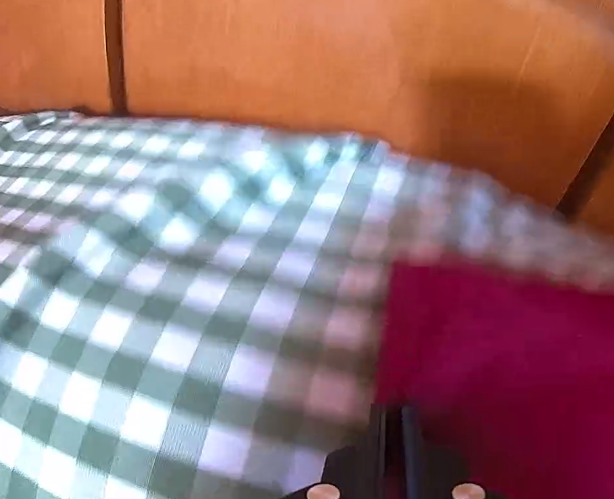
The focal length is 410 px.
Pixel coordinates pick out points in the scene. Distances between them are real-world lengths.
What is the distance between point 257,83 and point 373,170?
0.113 metres

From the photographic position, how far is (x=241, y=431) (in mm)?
117

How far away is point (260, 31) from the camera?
9.97 inches

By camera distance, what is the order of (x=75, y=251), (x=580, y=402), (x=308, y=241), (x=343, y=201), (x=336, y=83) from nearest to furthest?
(x=580, y=402) < (x=75, y=251) < (x=308, y=241) < (x=343, y=201) < (x=336, y=83)

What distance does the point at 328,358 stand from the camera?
14.0 centimetres

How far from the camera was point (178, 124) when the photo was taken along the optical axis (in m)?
0.269

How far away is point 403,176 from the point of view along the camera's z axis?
0.811ft

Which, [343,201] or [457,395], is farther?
[343,201]

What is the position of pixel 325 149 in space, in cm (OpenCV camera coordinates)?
(1.0, -6.4, 25.6)

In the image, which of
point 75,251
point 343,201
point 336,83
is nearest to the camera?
point 75,251

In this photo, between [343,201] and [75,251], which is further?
[343,201]

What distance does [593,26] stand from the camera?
178 mm

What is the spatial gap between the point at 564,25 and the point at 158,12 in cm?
27.7

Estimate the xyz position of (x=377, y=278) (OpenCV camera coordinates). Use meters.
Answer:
(0.030, 0.012, 0.174)

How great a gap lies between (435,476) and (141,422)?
92mm

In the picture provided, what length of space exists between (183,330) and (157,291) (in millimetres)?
23

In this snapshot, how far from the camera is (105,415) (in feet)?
0.381

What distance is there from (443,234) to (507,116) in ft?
0.357

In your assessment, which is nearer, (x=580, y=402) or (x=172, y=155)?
(x=580, y=402)

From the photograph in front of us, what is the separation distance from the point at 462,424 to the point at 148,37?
1.077 ft

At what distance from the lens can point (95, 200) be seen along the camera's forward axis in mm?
173

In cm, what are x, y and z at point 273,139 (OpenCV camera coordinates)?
(-2.1, -6.4, 23.1)

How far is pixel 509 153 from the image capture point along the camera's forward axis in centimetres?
25.8
